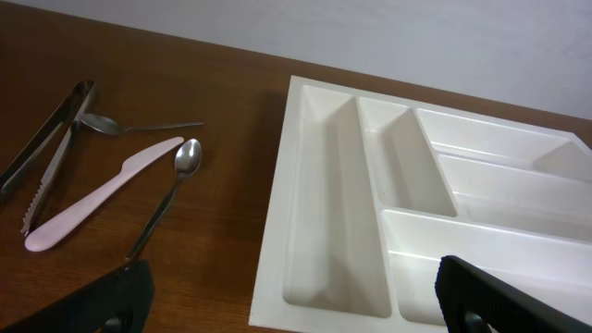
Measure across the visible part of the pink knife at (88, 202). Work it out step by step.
True span: about 16.2 cm
Edge pixels: (28, 249), (174, 138)
Apparent span = sqrt((174 - 28)^2 + (249 - 138)^2) = 183 px
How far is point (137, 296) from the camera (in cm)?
8.7
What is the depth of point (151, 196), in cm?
28.2
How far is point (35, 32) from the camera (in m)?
0.471
